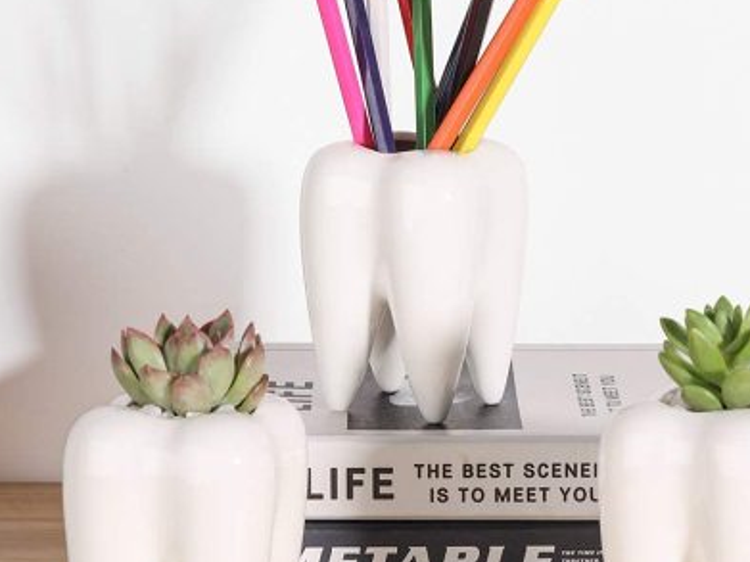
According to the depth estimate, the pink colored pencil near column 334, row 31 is 1.010 m from the camera.
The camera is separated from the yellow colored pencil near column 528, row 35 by 0.996 m.
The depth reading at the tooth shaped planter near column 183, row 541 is 0.908 m.
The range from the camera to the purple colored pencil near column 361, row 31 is 1.011 m.
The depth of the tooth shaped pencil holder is 0.992 m.
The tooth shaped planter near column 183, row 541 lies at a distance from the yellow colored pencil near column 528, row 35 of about 0.231 m.
